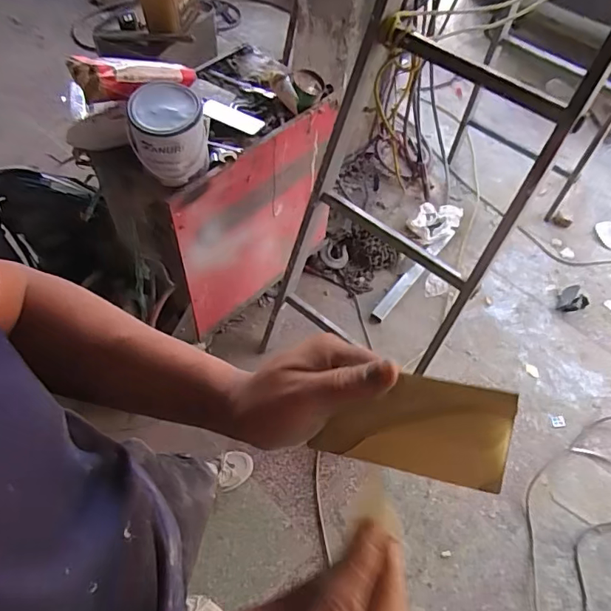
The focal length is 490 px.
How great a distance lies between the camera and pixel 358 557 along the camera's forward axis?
28.7 centimetres

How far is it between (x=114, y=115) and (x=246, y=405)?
3.229 feet

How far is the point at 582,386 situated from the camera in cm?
172.8

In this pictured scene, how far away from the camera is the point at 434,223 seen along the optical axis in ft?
6.679

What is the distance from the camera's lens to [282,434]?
324 mm

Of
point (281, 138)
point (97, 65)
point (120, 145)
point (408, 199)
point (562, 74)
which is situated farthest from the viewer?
point (408, 199)

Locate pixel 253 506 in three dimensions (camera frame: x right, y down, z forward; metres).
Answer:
(-0.156, 0.602, 1.449)

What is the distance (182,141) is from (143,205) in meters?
0.214

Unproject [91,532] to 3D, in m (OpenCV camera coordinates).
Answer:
(-0.139, 0.147, 0.309)

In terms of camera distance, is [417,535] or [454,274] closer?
[454,274]

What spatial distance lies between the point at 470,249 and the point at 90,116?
1.493 meters

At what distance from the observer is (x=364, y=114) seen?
2037 millimetres

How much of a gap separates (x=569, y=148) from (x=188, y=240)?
71.32 inches

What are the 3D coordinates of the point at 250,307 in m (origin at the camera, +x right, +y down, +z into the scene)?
(-0.204, 0.008, 1.782)

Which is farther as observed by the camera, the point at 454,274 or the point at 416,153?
the point at 416,153

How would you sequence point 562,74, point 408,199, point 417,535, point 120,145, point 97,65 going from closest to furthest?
point 97,65
point 120,145
point 417,535
point 562,74
point 408,199

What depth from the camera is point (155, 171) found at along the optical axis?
3.519ft

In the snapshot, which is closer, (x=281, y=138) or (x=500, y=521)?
(x=281, y=138)

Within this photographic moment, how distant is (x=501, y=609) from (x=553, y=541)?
0.859 feet

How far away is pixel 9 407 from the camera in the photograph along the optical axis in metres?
0.280

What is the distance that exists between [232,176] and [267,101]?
27.6 cm

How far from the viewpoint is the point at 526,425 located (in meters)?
1.636

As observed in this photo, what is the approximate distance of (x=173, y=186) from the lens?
1104 millimetres
